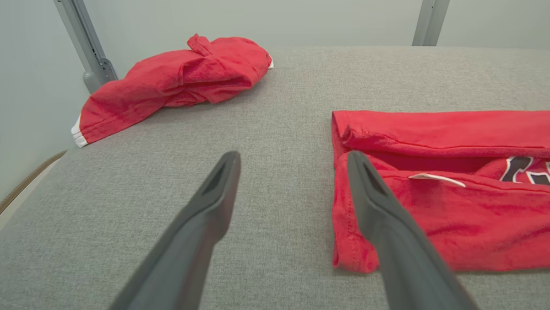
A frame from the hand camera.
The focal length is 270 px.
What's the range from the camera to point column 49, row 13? 62.6 cm
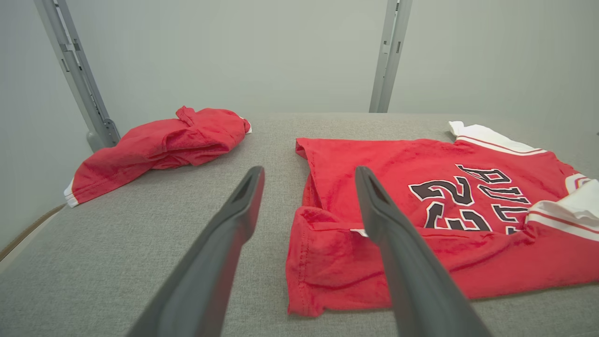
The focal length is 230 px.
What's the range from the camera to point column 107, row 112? 82.2 cm
